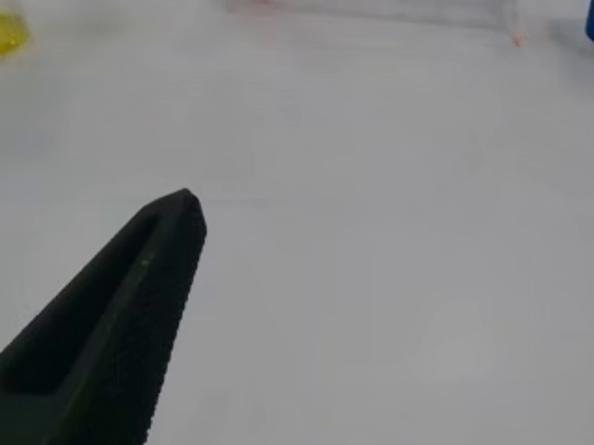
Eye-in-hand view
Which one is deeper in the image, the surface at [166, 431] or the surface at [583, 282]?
the surface at [583, 282]
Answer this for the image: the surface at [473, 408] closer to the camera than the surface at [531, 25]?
yes
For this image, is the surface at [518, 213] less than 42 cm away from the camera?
yes
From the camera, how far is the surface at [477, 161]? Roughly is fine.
36 cm
